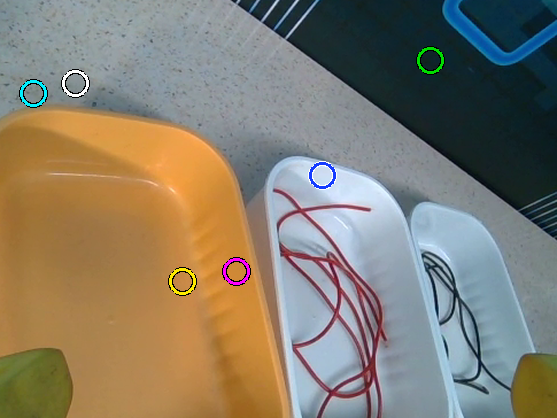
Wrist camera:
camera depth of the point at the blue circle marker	0.408 m
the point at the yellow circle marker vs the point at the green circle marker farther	the point at the green circle marker
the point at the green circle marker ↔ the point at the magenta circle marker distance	0.407 m
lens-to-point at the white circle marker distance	0.362 m
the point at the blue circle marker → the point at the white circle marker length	0.221 m
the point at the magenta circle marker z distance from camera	0.317 m
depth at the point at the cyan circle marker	0.337 m
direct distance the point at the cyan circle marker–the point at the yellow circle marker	0.181 m
